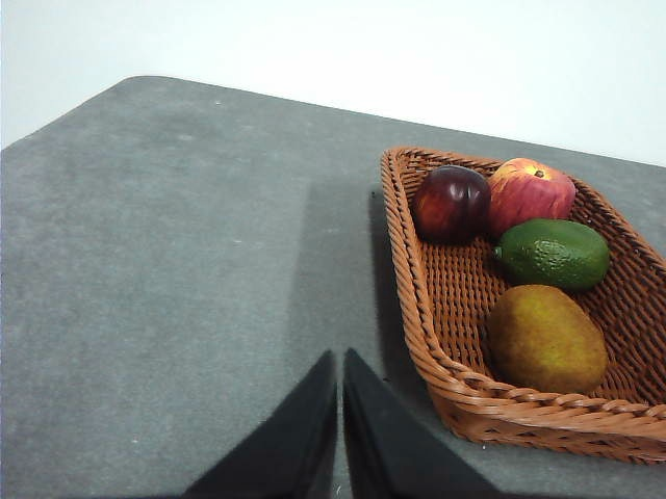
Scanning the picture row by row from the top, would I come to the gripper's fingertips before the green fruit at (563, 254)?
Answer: no
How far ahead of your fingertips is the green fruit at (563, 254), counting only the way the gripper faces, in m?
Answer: 0.206
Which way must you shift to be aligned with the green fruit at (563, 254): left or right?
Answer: right
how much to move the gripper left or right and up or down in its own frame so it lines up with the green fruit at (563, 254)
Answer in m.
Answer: right: 0.155 and down: 0.048
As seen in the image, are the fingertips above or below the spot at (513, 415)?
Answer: above
